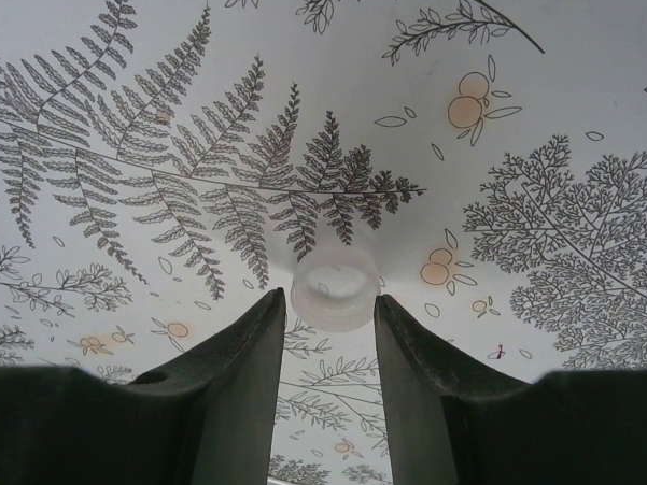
(1) what is distance of the small pale round cap at [332, 296] to the camera
Solution: Estimated at 17 centimetres.
(2) Distance from the point at [536, 238] to the point at [146, 313]?
Solution: Approximately 15 centimetres.
(3) Which is closer to where the photo was taken from, the point at [536, 238] or the point at [146, 313]?
Solution: The point at [536, 238].
(4) What depth does the camera see the point at [348, 217] at?
Solution: That's 15 centimetres.
